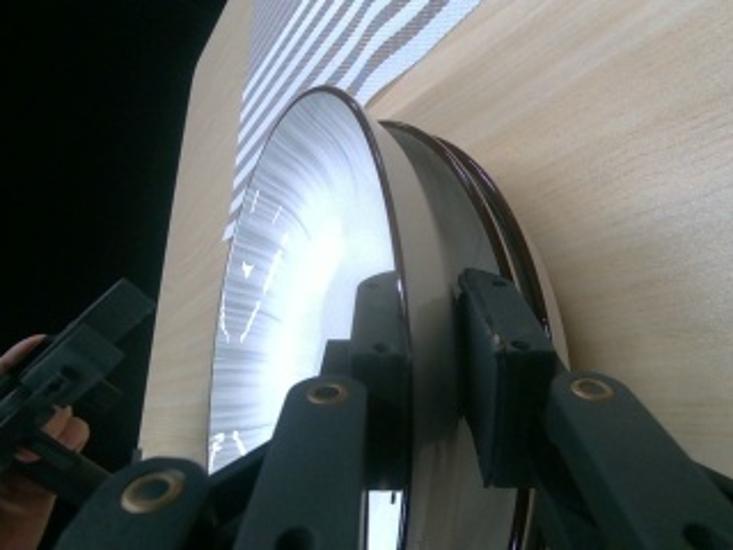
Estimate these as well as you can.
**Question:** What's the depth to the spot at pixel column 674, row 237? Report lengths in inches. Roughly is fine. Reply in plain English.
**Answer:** Measured from the camera, the spot at pixel column 674, row 237 is 5 inches away.

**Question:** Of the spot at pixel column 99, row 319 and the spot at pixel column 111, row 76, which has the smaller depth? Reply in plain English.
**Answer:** From the camera's viewpoint, the closer of the spot at pixel column 99, row 319 and the spot at pixel column 111, row 76 is the spot at pixel column 99, row 319.

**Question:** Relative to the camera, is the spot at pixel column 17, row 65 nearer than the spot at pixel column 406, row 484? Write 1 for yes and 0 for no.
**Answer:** 0

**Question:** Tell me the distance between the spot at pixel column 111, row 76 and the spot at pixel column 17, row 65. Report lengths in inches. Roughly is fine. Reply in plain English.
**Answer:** In the real scene, the spot at pixel column 111, row 76 and the spot at pixel column 17, row 65 are separated by 8 inches, point to point.

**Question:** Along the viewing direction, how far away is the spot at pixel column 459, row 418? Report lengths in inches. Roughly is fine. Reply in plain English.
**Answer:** The estimated depth of the spot at pixel column 459, row 418 from the camera is 3 inches.

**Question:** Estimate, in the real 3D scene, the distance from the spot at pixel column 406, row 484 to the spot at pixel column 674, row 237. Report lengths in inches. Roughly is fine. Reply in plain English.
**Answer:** As the crow flies, the spot at pixel column 406, row 484 to the spot at pixel column 674, row 237 is 3 inches.

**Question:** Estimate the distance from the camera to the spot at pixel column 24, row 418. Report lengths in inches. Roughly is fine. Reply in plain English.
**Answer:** The spot at pixel column 24, row 418 is at a depth of 9 inches.

